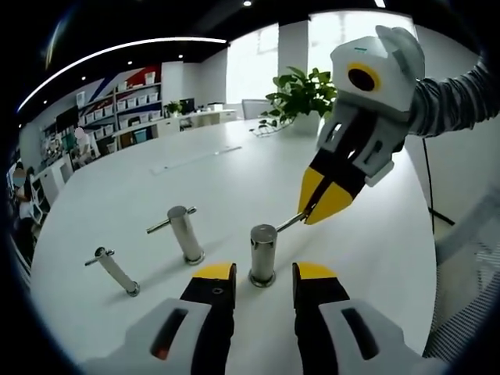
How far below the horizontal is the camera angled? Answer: ~29 deg
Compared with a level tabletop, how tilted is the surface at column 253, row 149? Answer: ~0 deg
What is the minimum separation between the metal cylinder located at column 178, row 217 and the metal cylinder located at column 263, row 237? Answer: ~2.1 inches
